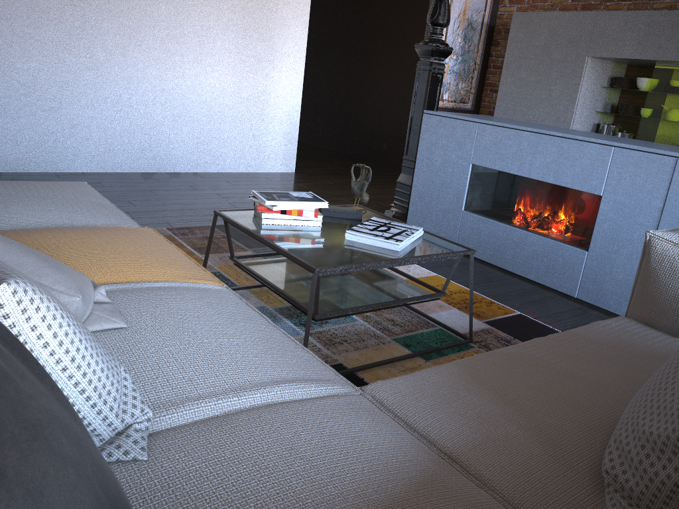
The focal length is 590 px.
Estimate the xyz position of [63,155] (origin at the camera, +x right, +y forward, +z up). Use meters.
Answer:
(-2.20, 4.68, 0.82)

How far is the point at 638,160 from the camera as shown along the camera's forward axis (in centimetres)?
281

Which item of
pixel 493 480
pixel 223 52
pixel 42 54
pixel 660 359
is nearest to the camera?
pixel 493 480

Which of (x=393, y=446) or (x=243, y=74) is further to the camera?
(x=243, y=74)

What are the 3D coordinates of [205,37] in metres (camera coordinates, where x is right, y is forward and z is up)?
(-1.15, 5.05, 1.90)

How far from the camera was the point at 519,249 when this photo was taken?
11.2 feet

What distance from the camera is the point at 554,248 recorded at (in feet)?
10.6

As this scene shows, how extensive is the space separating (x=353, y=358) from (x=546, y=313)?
3.96 ft

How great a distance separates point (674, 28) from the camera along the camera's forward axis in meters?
4.76

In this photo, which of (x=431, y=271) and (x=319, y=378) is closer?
(x=319, y=378)

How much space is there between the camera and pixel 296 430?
1.02 m

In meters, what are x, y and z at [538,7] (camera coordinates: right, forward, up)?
(2.21, 6.53, 2.78)

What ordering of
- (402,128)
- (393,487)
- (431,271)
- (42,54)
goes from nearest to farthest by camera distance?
(393,487)
(431,271)
(42,54)
(402,128)

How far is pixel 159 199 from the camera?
4.23m

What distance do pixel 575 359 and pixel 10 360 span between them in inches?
50.1

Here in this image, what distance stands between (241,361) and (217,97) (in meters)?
4.47

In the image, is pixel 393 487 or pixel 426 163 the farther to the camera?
pixel 426 163

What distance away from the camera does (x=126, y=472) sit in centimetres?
87

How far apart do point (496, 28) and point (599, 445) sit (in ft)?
22.3

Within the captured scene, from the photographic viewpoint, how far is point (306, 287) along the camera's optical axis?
2291mm

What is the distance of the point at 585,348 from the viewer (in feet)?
5.11

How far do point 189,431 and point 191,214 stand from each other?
3083mm

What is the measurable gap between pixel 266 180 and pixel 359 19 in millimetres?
3084
